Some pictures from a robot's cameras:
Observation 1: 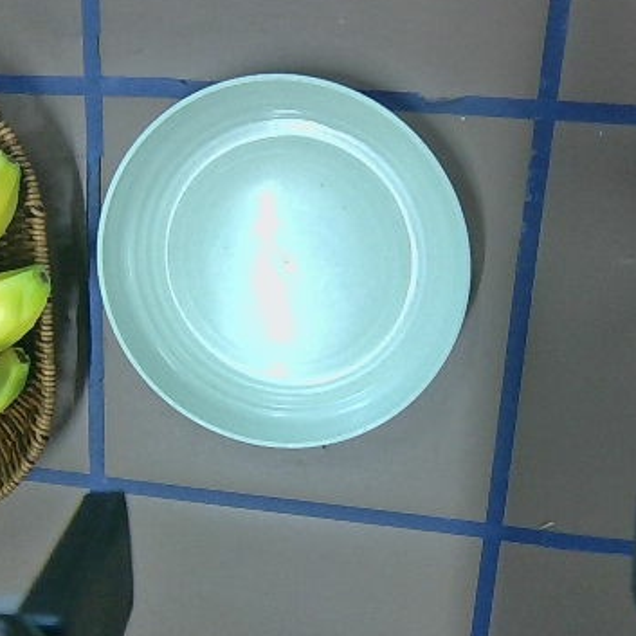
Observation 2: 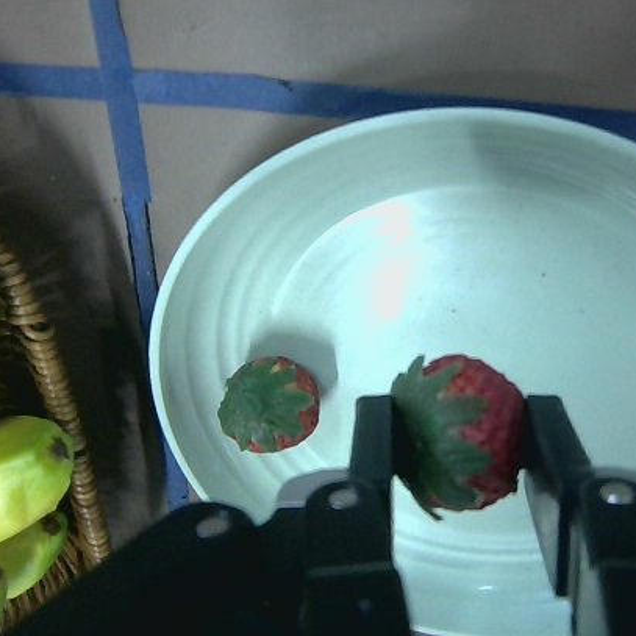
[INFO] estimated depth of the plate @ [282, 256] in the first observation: 45 cm.
